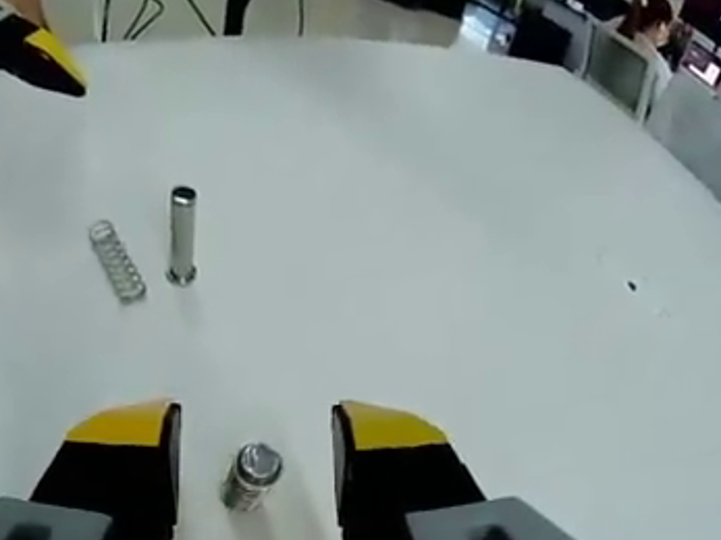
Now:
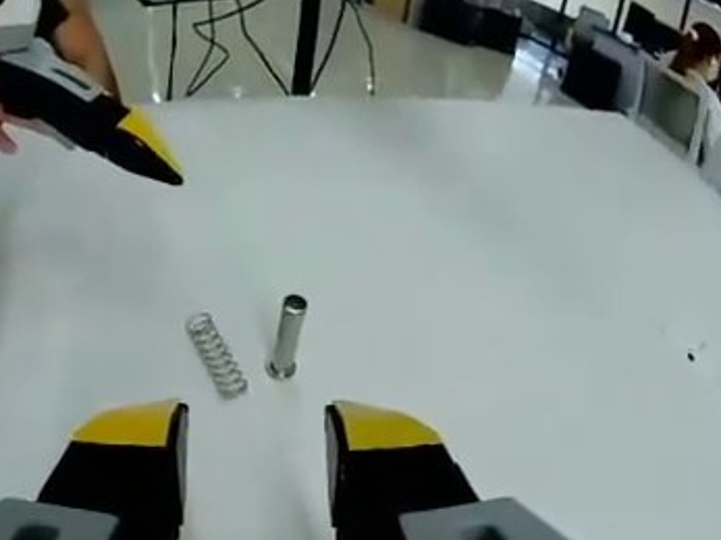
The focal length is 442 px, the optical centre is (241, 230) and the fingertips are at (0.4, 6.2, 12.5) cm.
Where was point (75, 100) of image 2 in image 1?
out of view
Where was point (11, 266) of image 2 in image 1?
out of view
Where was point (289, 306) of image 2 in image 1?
[178, 196]
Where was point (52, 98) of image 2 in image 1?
out of view
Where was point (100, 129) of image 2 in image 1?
[10, 47]
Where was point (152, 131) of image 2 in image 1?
[64, 51]
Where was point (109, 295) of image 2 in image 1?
[20, 214]
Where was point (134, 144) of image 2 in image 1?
[40, 58]
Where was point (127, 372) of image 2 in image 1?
[37, 293]
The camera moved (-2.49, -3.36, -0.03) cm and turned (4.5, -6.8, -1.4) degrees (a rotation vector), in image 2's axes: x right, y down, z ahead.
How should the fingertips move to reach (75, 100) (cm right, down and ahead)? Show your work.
Match in image 1: out of view, so can't triangulate
Depth by eye ≈ 21.1 cm
Right of the camera ≈ -8.6 cm
Down from the camera ≈ -6.7 cm
Offset = (right, down, depth) − fingertips = (-8.6, -6.7, 21.1) − (0.4, 6.2, 12.5) = (-9.0, -12.9, 8.6) cm
Would the fingertips close on that exact spot? no
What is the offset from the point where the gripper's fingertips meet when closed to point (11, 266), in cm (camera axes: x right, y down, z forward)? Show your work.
Match in image 1: out of view, so can't triangulate
Depth by eye ≈ 28.8 cm
Right of the camera ≈ -16.6 cm
Down from the camera ≈ 2.7 cm
Offset = (right, down, depth) − fingertips = (-16.6, 2.7, 28.8) − (0.4, 6.2, 12.5) = (-17.0, -3.5, 16.3) cm
Would the fingertips close on that exact spot? no
